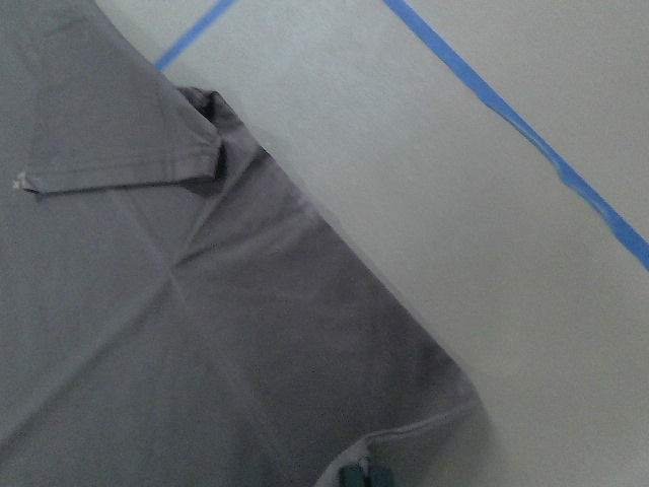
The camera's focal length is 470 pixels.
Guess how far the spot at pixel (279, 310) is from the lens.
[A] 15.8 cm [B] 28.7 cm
[B]

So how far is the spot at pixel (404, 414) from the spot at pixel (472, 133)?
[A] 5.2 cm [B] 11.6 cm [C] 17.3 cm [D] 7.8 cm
[C]

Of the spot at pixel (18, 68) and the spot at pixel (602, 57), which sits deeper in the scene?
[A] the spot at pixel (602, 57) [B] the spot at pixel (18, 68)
[B]

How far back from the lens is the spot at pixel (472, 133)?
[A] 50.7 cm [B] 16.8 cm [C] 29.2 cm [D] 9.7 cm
[C]

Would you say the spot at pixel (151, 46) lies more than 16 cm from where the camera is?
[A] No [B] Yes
[B]

